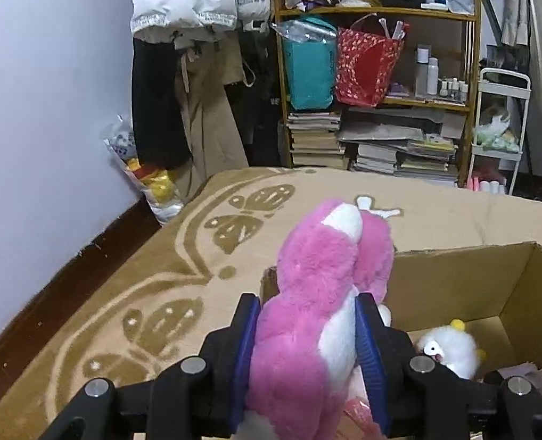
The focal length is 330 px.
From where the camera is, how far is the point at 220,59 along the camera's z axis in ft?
3.446

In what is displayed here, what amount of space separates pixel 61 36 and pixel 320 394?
123.4cm

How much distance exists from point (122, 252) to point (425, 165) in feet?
4.091

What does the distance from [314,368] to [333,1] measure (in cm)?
118.3

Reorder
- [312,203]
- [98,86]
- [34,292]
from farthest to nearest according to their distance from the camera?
[98,86] > [34,292] > [312,203]

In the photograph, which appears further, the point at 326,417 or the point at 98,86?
the point at 98,86

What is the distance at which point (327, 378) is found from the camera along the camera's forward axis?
91 millimetres

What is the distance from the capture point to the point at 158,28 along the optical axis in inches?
28.53

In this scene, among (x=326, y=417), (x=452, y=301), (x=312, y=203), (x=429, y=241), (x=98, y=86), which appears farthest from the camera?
(x=98, y=86)

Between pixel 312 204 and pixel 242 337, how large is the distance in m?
0.442

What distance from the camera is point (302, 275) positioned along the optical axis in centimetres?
11.1

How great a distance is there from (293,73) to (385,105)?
0.343 metres

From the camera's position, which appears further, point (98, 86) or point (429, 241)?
point (98, 86)

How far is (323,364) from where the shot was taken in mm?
91

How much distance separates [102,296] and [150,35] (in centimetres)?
68.8

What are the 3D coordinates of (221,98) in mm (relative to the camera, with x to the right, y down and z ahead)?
(-181, -428, 1098)

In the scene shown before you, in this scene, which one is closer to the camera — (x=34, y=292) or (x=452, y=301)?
(x=452, y=301)

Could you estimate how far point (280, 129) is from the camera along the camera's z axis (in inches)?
48.29

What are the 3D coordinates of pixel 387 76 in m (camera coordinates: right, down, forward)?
(0.362, -0.462, 0.930)

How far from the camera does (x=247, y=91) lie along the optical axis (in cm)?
118.6

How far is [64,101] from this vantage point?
90.8 cm

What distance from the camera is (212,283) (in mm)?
402

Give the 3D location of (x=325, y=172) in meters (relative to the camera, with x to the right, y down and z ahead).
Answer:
(0.103, -0.090, 0.612)
